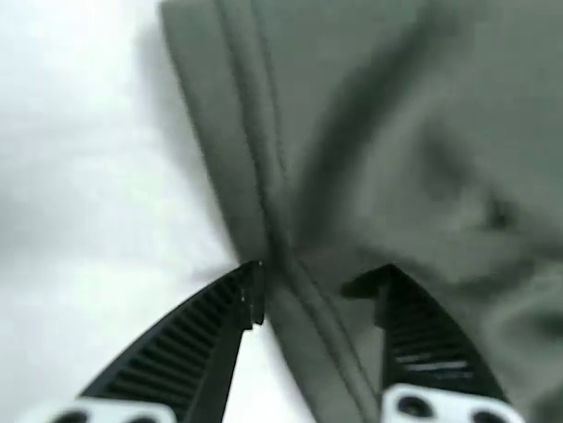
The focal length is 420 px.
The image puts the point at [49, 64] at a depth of 99 millimetres.
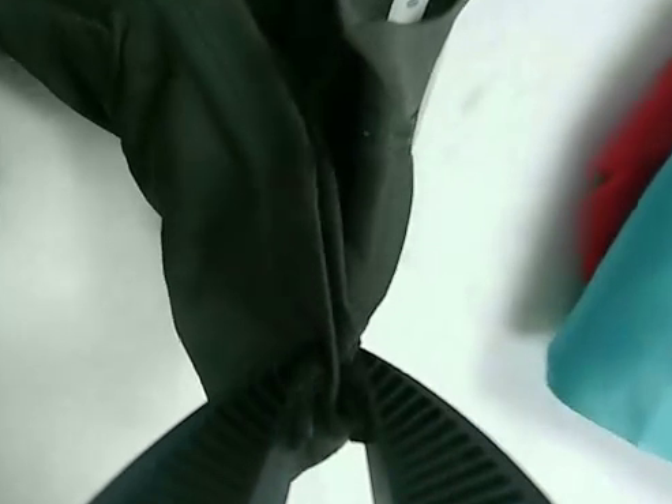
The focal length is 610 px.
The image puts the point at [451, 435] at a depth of 103 millimetres.
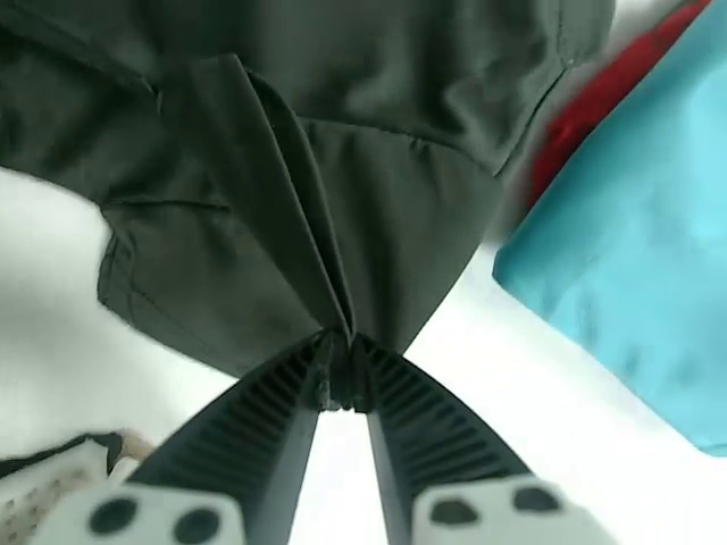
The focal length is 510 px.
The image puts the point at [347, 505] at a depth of 258 millimetres.
